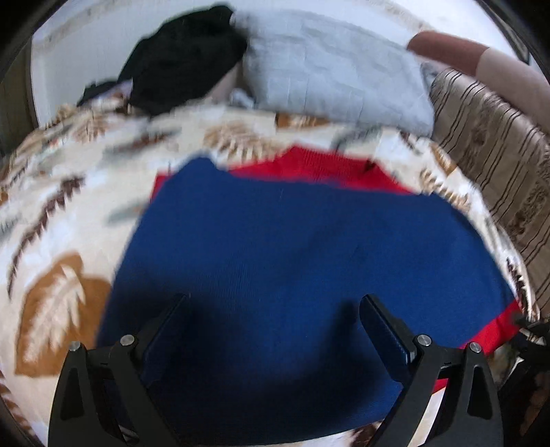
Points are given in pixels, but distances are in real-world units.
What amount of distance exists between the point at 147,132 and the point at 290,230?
0.344 metres

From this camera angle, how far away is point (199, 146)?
0.284m

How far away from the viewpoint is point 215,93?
0.449 meters

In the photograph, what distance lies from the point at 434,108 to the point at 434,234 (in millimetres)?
595

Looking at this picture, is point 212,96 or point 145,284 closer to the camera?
point 145,284

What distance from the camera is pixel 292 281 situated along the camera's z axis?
129 mm

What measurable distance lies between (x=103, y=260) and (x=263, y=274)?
0.145 metres

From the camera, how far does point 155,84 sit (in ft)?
1.144

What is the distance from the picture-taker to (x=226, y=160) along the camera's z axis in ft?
0.875

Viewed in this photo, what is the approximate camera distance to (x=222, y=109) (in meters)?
0.390

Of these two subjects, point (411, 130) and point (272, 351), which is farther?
point (411, 130)

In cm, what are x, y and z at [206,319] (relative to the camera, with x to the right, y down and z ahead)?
(-3.8, 4.6, 10.8)

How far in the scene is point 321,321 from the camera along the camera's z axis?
0.369 ft

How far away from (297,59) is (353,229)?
40.9 cm

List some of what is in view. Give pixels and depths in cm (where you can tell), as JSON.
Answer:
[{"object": "grey quilted pillow", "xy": [330, 79], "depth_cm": 35.1}, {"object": "striped brown cover", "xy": [492, 162]}, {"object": "leaf-print blanket", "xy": [69, 206]}]

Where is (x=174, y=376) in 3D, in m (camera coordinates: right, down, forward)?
(-0.052, 0.073, 0.084)

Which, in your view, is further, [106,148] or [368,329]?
[106,148]

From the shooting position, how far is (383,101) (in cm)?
38.7
